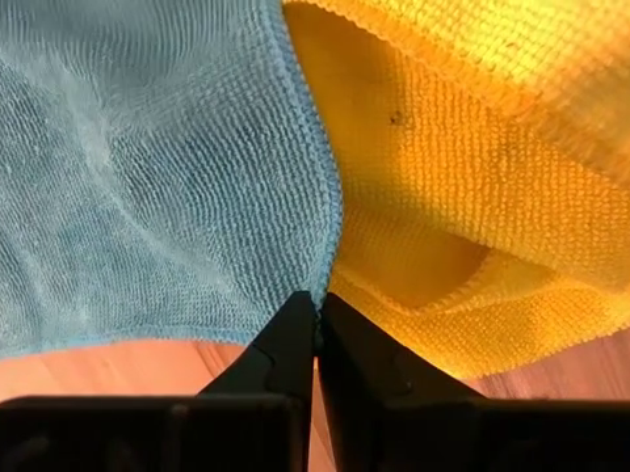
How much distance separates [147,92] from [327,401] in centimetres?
10.5

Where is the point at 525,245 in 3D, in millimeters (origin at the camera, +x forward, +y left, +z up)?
(110, -52, -3)

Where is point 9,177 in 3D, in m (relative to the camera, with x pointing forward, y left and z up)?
(0.155, 0.118, 0.023)

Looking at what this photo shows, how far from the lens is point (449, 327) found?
132 millimetres

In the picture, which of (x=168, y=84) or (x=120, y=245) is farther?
(x=120, y=245)

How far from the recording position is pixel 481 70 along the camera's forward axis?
0.08 m

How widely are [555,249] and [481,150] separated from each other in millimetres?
31

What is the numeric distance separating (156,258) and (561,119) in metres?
0.13

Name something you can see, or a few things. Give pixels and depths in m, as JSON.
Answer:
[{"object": "crumpled yellow microfiber cloth", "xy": [490, 197], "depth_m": 0.107}]

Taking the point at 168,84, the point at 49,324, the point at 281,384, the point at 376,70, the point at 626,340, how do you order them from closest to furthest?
the point at 281,384 → the point at 376,70 → the point at 168,84 → the point at 626,340 → the point at 49,324

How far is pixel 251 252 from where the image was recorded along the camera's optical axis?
0.13 metres

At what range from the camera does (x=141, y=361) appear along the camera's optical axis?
0.582ft

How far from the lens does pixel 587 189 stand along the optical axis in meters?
0.10

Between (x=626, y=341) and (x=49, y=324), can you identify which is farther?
(x=49, y=324)

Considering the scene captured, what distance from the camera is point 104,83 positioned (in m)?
0.13

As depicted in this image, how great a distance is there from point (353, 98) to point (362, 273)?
0.160 ft

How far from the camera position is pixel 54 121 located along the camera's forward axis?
0.15 metres

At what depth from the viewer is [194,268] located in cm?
14.3
